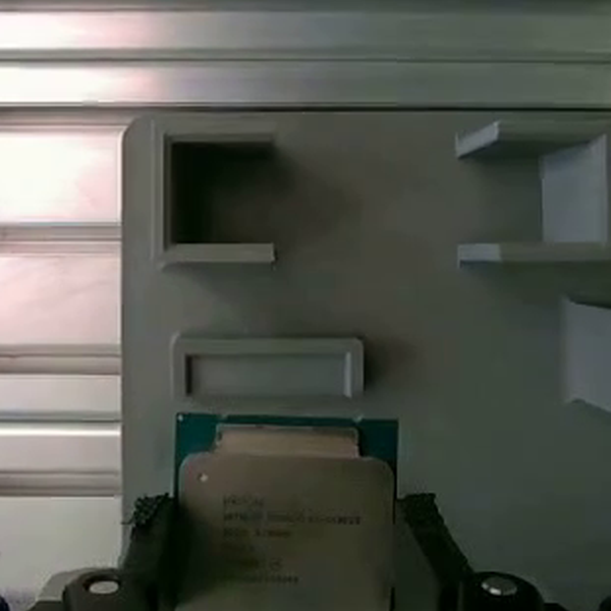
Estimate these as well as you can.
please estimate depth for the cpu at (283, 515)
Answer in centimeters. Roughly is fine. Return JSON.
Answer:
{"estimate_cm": 15}
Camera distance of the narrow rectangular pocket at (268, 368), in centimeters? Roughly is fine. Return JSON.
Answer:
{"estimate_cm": 24}
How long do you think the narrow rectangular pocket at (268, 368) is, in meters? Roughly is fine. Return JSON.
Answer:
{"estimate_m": 0.06}
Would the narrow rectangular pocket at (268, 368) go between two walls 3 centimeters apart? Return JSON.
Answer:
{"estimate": true}
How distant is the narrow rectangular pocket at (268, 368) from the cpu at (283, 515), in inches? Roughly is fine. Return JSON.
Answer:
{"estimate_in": 3}
